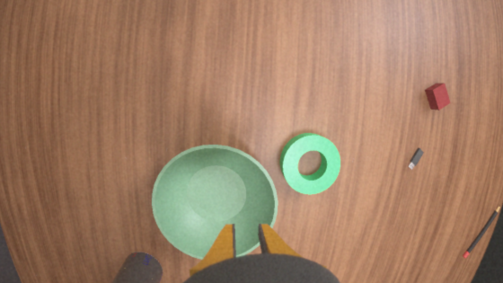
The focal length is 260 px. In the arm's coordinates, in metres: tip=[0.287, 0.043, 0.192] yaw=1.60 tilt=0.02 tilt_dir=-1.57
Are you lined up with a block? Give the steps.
Block: at (437, 96)
Where the gripper would land: (240, 170)
Gap right in the picture ~ 0.237 m
Gap up in the picture ~ 0.099 m
Picture right, in the arm's axes = (cos(yaw), sin(yaw)) = (cos(1.60), sin(1.60)) = (-0.029, 1.000)
Picture up, in the arm's axes = (-sin(yaw), cos(yaw)) = (-1.000, -0.029)
Move = gap right * picture right + gap up * picture up = 0.237 * (-0.029, 1.000) + 0.099 * (-1.000, -0.029) = (-0.106, 0.234) m
Target = tip + move = (0.287, 0.043) + (-0.106, 0.234) = (0.181, 0.277) m
Length of the move = sqrt((-0.106)**2 + 0.234**2) = 0.257 m
Lined up (within 0.02 m)? 0.257 >= 0.02, so no
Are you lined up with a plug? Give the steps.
Plug: at (416, 158)
Where the gripper would land: (240, 170)
Gap right in the picture ~ 0.220 m
Gap up in the picture ~ 0.019 m
Picture right, in the arm's axes = (cos(yaw), sin(yaw)) = (cos(1.60), sin(1.60)) = (-0.029, 1.000)
Picture up, in the arm's axes = (-sin(yaw), cos(yaw)) = (-1.000, -0.029)
Move = gap right * picture right + gap up * picture up = 0.220 * (-0.029, 1.000) + 0.019 * (-1.000, -0.029) = (-0.025, 0.219) m
Target = tip + move = (0.287, 0.043) + (-0.025, 0.219) = (0.262, 0.262) m
Length of the move = sqrt((-0.025)**2 + 0.219**2) = 0.220 m
Lined up (within 0.02 m)? 0.220 >= 0.02, so no
